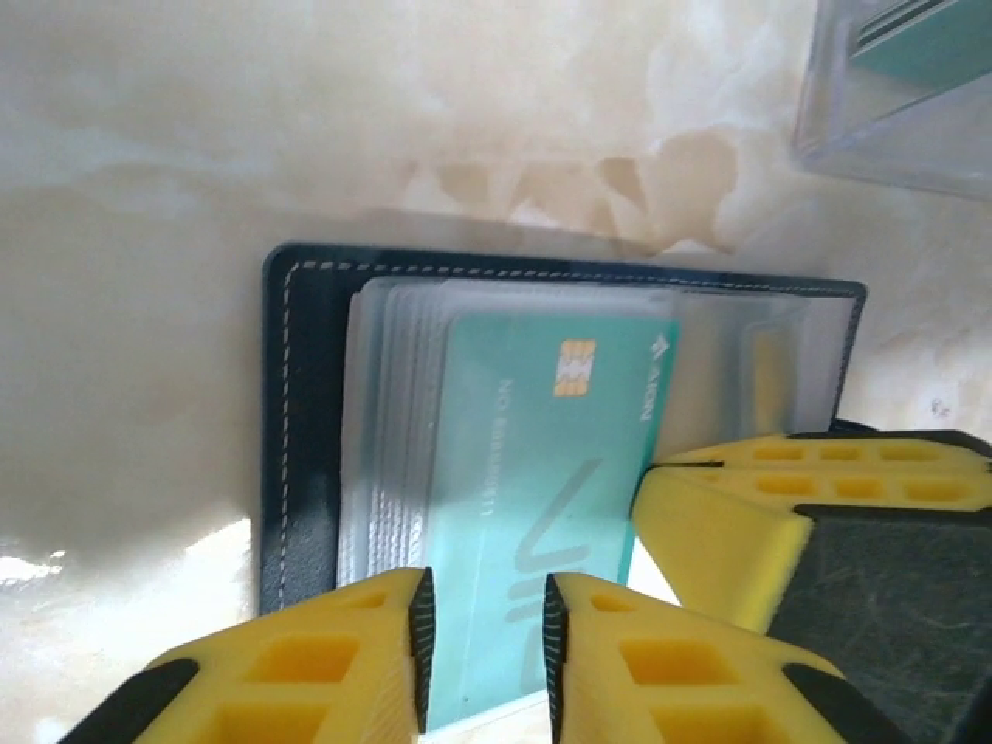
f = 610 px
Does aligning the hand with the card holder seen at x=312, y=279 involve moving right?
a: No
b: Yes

a

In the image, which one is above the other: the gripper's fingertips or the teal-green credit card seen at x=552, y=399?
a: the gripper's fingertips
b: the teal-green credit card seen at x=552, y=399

b

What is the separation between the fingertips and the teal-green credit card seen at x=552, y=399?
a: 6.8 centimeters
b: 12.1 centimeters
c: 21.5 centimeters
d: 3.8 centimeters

d

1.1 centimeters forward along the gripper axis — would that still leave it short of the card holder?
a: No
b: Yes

b

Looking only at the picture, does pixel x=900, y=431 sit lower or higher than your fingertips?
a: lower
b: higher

b

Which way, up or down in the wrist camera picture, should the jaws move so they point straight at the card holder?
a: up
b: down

a

